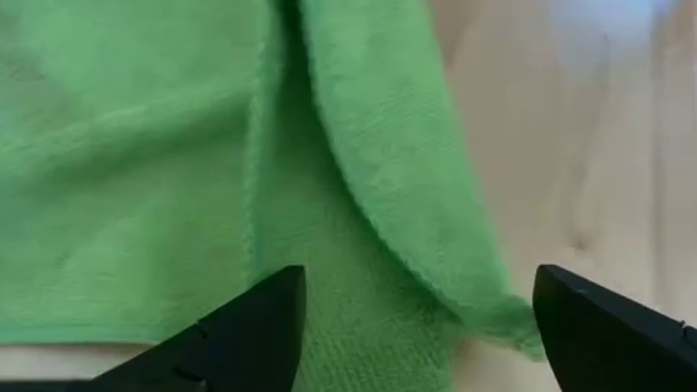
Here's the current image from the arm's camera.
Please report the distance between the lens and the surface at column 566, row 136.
18.9 centimetres
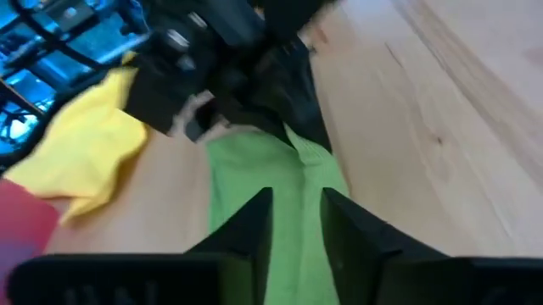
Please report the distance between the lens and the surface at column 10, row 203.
30.1 centimetres
